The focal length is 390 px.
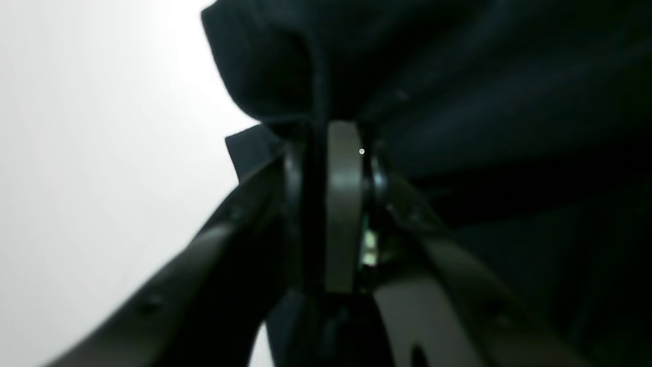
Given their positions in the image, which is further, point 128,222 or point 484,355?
point 128,222

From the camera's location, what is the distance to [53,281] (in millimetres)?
206

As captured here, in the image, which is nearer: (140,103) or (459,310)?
(459,310)

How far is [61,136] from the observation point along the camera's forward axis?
0.722 feet

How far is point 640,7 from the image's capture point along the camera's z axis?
0.165 m

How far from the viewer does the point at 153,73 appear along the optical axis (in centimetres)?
21.5

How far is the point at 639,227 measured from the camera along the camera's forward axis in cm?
16.4

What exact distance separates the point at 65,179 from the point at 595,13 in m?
0.275

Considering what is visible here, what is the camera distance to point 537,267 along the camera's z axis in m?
0.168

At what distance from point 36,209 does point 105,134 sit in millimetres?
57

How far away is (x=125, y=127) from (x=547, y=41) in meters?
0.213

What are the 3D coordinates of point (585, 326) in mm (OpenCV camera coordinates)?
(113, 62, 165)

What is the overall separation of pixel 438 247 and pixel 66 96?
0.771 feet

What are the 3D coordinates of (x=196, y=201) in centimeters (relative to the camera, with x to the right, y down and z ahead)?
(-6.5, 0.9, 19.8)

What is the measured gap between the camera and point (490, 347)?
0.054 m

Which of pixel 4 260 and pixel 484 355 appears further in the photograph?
pixel 4 260

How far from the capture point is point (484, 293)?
0.212 feet
